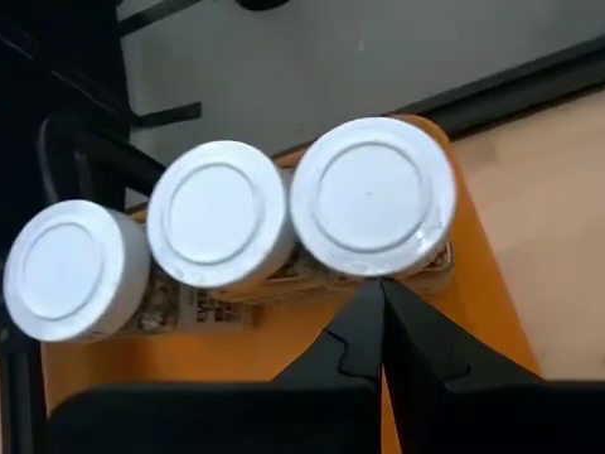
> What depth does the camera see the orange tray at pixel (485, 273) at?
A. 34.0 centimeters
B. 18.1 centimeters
B
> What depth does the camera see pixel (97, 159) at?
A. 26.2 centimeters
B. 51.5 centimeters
A
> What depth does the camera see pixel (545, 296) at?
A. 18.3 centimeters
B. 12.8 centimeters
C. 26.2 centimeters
A
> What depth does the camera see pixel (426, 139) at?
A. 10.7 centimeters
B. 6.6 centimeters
A
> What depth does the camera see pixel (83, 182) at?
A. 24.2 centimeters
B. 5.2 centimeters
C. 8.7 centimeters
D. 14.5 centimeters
A
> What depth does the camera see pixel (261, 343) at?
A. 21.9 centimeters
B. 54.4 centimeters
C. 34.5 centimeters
A
